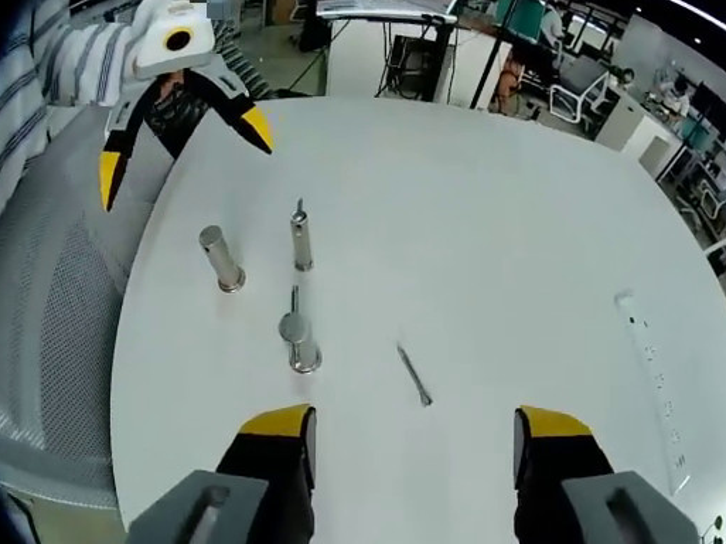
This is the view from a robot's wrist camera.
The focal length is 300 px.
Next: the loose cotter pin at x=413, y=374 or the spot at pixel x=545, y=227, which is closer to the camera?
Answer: The loose cotter pin at x=413, y=374
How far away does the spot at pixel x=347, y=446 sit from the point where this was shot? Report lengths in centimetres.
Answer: Around 18.7 centimetres
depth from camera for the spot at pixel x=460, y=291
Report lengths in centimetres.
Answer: Around 26.9 centimetres
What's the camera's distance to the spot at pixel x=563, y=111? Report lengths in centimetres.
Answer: Around 160.8 centimetres
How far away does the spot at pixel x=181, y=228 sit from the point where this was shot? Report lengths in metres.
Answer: Around 0.284 metres
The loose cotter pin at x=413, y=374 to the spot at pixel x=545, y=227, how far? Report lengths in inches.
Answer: Around 10.5 inches
